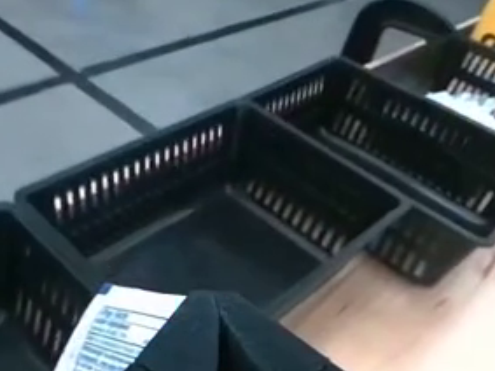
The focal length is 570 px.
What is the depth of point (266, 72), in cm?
235.1
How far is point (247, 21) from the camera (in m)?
2.742
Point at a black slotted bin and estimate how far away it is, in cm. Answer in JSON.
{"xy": [221, 207], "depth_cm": 33.5}
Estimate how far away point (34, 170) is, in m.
1.592
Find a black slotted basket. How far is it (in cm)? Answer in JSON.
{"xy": [469, 175], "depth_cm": 35.6}
